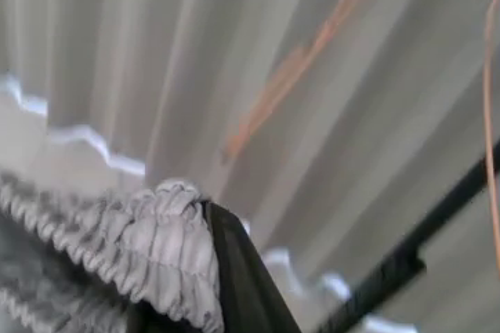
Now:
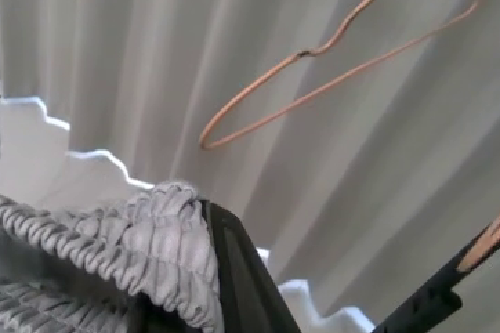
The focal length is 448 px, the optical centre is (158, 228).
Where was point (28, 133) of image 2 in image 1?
[3, 112]
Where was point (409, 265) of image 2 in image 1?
[384, 236]
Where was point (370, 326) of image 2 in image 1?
[345, 292]
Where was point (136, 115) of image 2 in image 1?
[111, 94]
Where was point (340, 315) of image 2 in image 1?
[320, 284]
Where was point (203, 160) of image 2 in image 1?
[181, 136]
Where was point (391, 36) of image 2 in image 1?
[362, 7]
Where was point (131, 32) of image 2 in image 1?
[104, 8]
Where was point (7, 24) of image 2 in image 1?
out of view
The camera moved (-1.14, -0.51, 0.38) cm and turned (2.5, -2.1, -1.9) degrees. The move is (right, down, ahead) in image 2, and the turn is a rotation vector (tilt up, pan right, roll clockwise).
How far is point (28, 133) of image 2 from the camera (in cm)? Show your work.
In image 1: (3, 112)
Lens distortion: small
With the camera's turn undone = (3, 112) rotated by (-2.5, 2.1, 1.9) degrees = (26, 129)
Disparity in y = 129 - 133 = -4 px, too small to triangulate
Estimated depth ~ 162.5 cm
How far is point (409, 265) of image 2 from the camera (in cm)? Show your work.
In image 1: (384, 236)
Lens distortion: small
With the camera's turn undone = (384, 236) rotated by (-2.5, 2.1, 1.9) degrees = (405, 264)
Disparity in x = 405 - 409 = -4 px, too small to triangulate
Estimated depth ~ 112.7 cm
